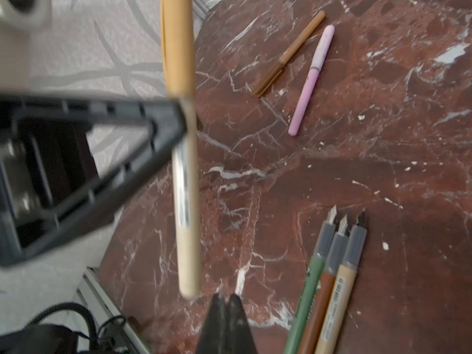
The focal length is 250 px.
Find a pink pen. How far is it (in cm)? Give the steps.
Pixel: (319, 55)
Edges: (290, 135), (330, 25)
Apparent size = √((330 − 290)² + (135 − 25)²) = 117 px
Actual size ≈ 14.1 cm
Depth = focal length × actual size ÷ apparent size = 250 × 14.1 ÷ 117 = 30.1 cm
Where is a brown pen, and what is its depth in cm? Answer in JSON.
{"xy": [312, 330], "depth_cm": 18.9}
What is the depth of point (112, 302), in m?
0.438
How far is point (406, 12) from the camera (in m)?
0.255
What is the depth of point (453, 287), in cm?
15.3
